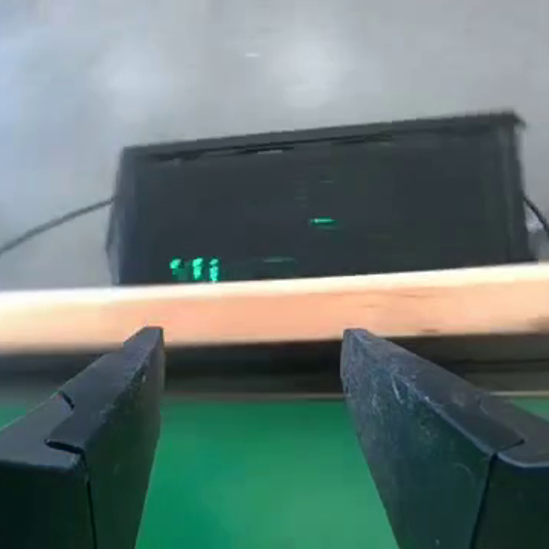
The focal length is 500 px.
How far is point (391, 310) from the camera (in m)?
0.187
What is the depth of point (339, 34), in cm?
107.5
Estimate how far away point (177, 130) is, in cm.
113.0
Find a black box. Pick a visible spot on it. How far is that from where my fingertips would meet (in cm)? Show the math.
Where the fingertips would meet: at (265, 357), depth ≈ 10.9 cm
Black box: at (321, 200), depth ≈ 55.7 cm
Forward = object depth − fingertip depth = 55.7 − 10.9 = 44.8 cm
Right of the fingertips ≈ 10.6 cm
Down from the fingertips ≈ -10.0 cm
Distance = √(forward² + right² + down²) = √(44.8² + 10.6² + (-10.0)²) = 47.1 cm
